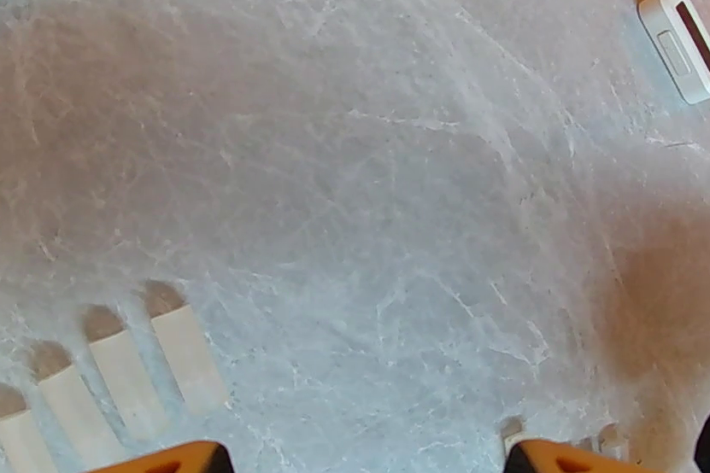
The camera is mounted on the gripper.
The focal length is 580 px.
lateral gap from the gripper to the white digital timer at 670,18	Right by 25 cm
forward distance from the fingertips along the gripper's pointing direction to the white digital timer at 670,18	30 cm
